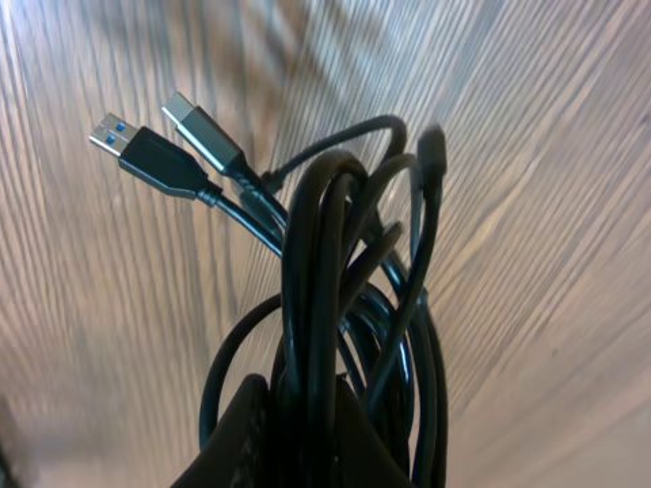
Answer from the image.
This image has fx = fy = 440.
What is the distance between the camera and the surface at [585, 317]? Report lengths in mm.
411 millimeters.
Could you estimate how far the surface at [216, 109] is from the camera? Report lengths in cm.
21.9 centimeters.
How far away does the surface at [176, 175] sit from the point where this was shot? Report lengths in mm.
148 millimeters.
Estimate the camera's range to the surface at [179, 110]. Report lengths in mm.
145 millimeters.
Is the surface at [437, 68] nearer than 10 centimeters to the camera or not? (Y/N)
N.
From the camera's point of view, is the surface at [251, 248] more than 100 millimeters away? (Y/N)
Y.
